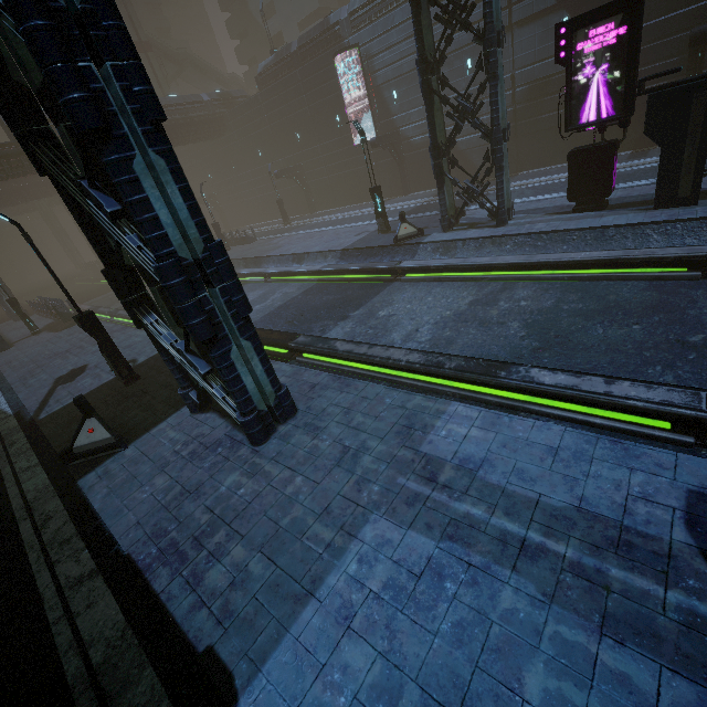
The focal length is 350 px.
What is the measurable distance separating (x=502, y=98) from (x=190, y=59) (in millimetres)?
53935

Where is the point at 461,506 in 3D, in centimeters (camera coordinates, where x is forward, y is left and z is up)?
(467, -142, -202)

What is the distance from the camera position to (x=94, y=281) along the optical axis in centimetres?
4797

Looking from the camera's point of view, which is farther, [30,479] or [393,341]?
[393,341]

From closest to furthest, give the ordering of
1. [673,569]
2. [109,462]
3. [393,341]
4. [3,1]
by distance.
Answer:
1. [673,569]
2. [3,1]
3. [109,462]
4. [393,341]

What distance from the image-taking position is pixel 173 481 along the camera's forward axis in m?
6.69

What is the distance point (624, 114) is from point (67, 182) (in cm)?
1570

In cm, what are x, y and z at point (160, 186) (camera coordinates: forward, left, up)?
(509, 277, 241)

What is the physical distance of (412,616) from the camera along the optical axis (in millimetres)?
3752

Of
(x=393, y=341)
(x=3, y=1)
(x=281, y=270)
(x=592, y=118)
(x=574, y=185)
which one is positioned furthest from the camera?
(x=281, y=270)

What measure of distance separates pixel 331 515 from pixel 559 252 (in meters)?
11.5

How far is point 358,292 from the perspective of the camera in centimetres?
1620

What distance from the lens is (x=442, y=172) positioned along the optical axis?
15.5 m

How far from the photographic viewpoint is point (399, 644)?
141 inches

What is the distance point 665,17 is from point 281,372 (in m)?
26.3

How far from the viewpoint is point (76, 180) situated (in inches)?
213

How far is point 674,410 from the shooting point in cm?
548

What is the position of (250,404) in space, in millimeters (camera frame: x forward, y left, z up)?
(6570, 1920, -955)

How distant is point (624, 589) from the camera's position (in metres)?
3.46

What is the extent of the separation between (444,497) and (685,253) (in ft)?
33.4

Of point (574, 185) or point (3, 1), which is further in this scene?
point (574, 185)

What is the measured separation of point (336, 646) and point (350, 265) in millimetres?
15819

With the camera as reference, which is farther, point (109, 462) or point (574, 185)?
point (574, 185)
